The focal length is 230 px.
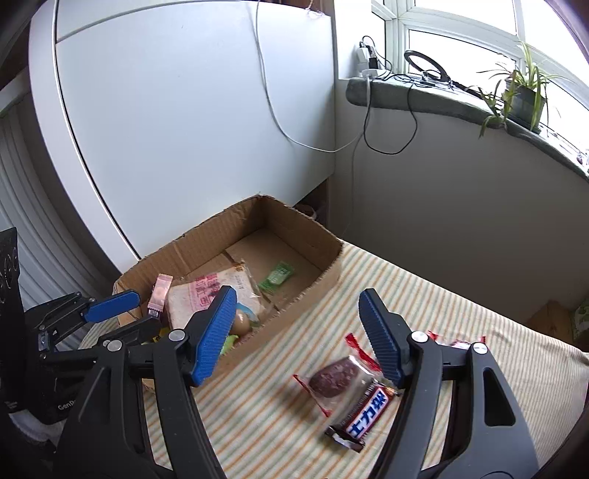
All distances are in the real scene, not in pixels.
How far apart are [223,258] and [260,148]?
0.243 m

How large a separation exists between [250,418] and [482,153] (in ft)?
2.156

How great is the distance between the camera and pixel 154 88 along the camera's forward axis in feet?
0.716

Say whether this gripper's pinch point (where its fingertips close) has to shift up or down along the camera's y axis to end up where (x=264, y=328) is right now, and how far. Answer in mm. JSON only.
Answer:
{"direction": "down", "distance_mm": 47}

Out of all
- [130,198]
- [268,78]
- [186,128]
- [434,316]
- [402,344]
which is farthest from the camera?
[268,78]

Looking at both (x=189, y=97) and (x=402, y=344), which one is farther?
(x=189, y=97)

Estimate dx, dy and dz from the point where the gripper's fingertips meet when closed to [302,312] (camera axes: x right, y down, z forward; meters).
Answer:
(0.006, 0.054, 0.118)

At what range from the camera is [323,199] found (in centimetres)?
81.5

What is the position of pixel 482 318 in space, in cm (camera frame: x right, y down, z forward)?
(24.7, 11.3, 21.0)

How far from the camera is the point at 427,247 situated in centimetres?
63.3

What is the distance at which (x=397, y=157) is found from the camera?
55.4 cm

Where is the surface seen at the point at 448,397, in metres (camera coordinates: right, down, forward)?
(0.164, 0.176, 0.154)

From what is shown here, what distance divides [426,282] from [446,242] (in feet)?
1.378

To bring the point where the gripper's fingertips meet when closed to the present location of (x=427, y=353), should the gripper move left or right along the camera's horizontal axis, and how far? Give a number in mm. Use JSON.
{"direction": "right", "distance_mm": 45}

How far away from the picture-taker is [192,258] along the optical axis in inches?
11.79

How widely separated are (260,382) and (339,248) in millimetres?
170

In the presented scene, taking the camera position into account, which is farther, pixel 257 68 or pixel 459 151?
pixel 459 151

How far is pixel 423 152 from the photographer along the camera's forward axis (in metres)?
0.495

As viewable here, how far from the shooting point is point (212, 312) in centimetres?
9.1

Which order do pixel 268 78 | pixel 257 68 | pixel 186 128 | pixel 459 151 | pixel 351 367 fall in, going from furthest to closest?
pixel 459 151, pixel 268 78, pixel 257 68, pixel 186 128, pixel 351 367

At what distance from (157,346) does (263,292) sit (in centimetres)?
21.1

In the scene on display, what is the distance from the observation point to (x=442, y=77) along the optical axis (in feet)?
2.362

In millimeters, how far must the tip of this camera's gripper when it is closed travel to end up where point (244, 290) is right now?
115

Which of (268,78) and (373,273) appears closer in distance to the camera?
(373,273)

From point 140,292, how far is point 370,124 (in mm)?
639

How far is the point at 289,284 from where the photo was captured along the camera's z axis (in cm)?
28.2

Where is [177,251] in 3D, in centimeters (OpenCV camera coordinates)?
(-16.1, 2.5, 27.9)
